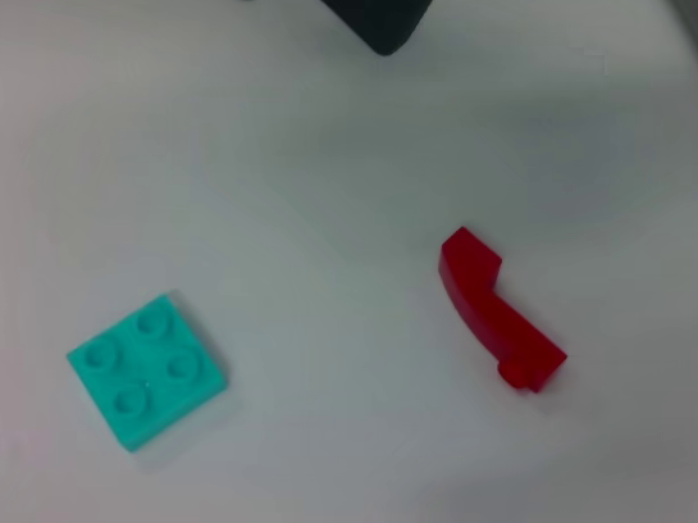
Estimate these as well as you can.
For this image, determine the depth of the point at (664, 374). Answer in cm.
21.4
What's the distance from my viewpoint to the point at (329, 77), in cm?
26.4
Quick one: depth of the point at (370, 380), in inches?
8.5
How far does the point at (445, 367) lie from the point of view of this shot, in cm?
21.7
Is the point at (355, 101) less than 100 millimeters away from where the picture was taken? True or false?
False
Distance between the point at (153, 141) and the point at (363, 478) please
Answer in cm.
12.8
